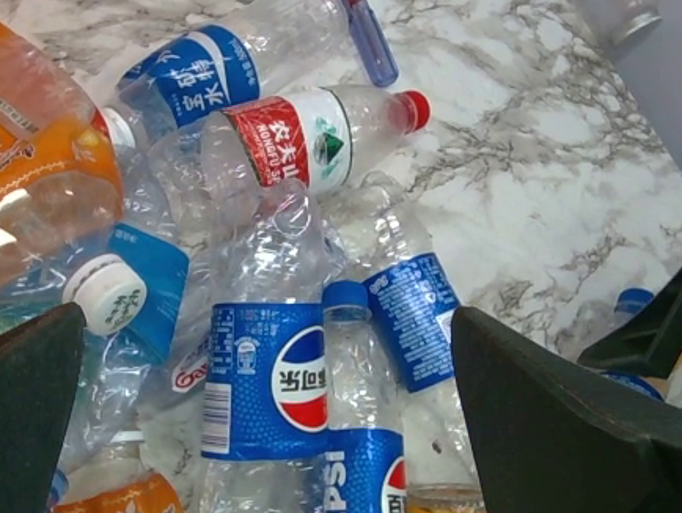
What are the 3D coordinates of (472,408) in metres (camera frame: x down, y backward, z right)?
(0.032, -0.135, 0.028)

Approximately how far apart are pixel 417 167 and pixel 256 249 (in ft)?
0.750

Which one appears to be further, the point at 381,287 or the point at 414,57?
the point at 414,57

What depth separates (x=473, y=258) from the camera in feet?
1.621

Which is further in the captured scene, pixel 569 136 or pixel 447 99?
pixel 569 136

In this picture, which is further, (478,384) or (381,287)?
(381,287)

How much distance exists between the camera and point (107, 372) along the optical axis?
271mm

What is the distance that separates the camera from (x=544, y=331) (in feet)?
1.643

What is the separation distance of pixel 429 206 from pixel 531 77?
8.97 inches

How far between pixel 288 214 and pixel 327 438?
0.117 m

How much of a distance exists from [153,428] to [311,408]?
0.095 meters

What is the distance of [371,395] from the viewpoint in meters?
0.346

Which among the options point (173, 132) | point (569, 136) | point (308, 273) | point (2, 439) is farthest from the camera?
point (569, 136)

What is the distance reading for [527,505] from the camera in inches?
4.16

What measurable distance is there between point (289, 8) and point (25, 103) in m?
0.276

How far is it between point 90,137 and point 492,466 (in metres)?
0.235

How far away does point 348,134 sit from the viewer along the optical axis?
40.3 centimetres

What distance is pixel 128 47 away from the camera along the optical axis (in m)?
0.417

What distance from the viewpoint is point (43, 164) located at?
0.808 feet

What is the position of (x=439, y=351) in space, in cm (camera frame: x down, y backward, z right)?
(5.7, -38.0, 5.9)

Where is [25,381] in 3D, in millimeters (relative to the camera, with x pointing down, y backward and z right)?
(24, -113, -60)

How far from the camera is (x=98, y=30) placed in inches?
16.15

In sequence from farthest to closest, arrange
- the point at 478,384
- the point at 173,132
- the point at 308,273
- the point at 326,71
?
1. the point at 326,71
2. the point at 173,132
3. the point at 308,273
4. the point at 478,384
